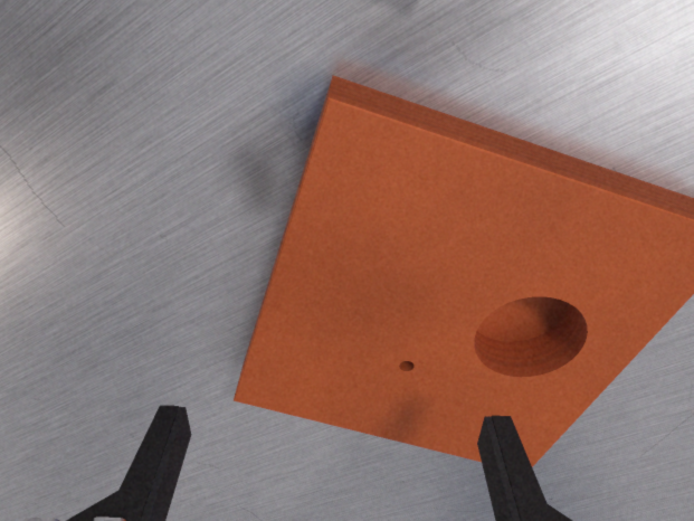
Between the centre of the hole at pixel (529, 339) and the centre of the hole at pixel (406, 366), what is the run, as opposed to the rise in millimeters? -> 42
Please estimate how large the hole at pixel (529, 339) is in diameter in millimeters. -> 36
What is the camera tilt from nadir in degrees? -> 35
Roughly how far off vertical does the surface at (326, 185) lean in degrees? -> 90
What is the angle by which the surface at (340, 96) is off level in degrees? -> 89
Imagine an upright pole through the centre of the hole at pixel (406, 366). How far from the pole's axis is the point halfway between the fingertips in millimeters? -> 29
